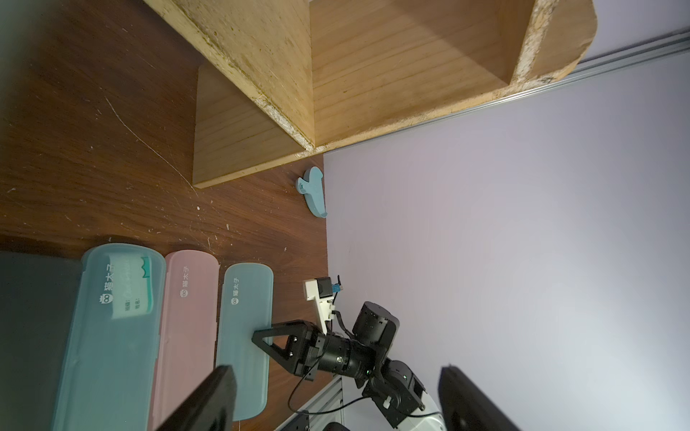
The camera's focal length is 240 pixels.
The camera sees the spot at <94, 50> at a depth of 0.282 metres.
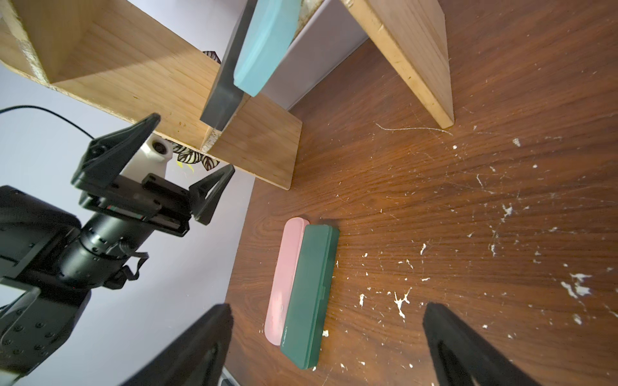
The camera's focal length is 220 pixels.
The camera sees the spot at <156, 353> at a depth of 0.595 metres.
